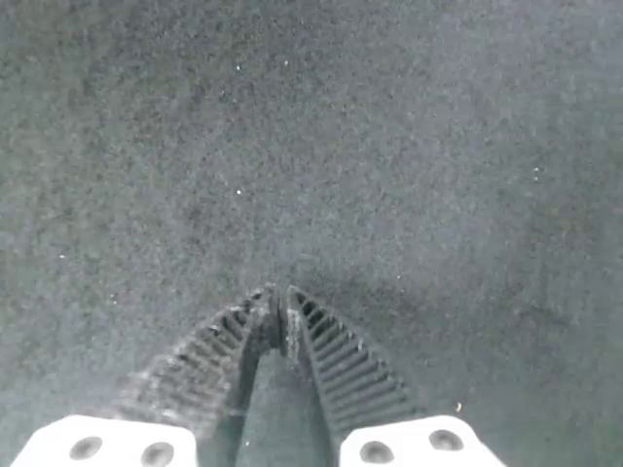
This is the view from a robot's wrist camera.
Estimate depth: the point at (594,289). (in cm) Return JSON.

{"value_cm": 14.4}

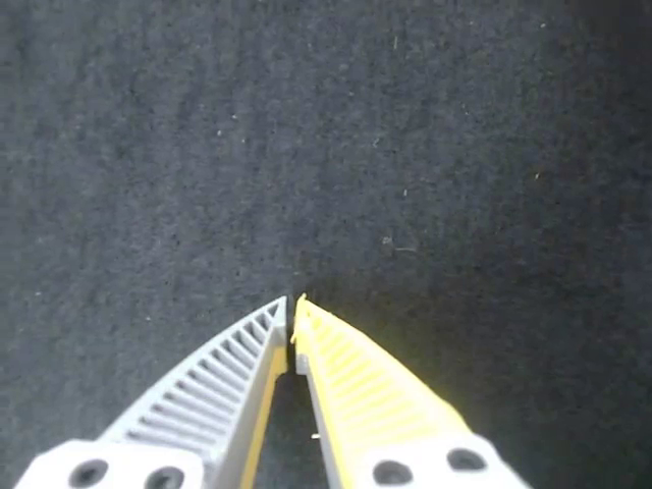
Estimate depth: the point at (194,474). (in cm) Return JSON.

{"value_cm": 7.0}

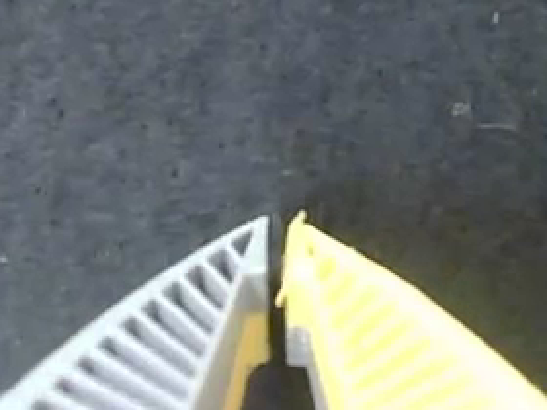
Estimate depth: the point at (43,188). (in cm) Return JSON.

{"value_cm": 13.9}

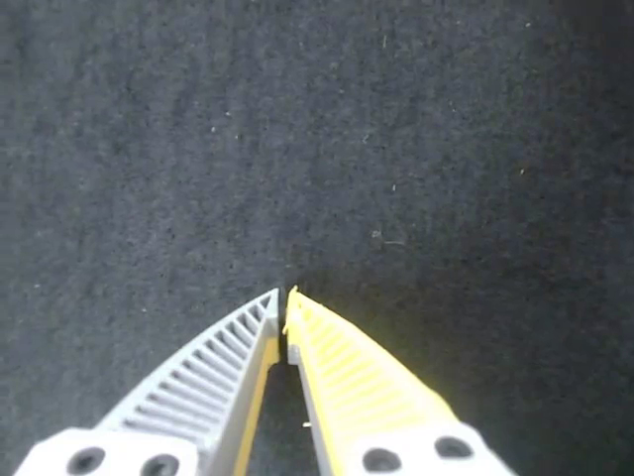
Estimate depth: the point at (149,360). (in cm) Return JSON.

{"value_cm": 13.5}

